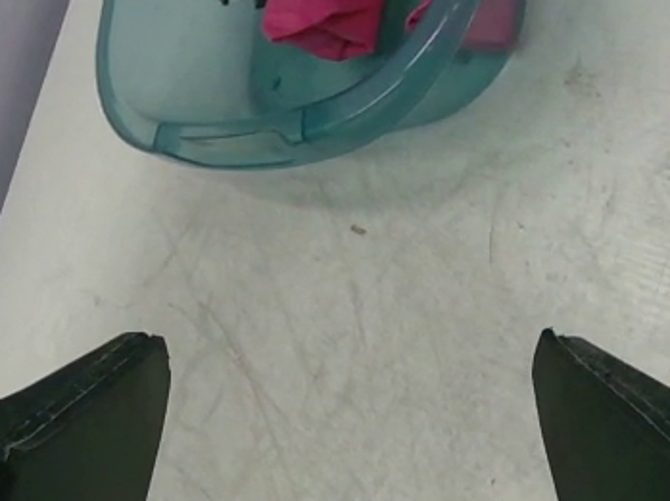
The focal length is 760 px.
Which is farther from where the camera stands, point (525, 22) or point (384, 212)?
point (384, 212)

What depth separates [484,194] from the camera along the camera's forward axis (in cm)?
33.9

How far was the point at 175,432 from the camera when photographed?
1.476ft

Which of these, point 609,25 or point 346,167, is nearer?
point 609,25

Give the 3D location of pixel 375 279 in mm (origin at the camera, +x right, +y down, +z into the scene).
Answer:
(20, 14, 372)

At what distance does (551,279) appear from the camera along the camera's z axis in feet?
1.019

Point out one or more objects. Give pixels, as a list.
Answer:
- clear teal basin [317,129]

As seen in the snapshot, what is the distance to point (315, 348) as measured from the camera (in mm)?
389

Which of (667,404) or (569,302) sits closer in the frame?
(667,404)

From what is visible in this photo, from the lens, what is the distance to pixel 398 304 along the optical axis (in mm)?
359

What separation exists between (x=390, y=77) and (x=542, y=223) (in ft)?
0.312

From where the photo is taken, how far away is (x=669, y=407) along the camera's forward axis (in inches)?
3.88

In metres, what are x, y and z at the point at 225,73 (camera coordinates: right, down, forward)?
(-0.069, -0.112, 0.482)

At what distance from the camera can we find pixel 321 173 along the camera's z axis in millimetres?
409

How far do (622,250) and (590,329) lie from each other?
0.033 meters

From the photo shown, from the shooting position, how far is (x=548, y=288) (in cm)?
31.0

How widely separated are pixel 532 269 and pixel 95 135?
382 millimetres

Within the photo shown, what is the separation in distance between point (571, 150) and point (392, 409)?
141mm
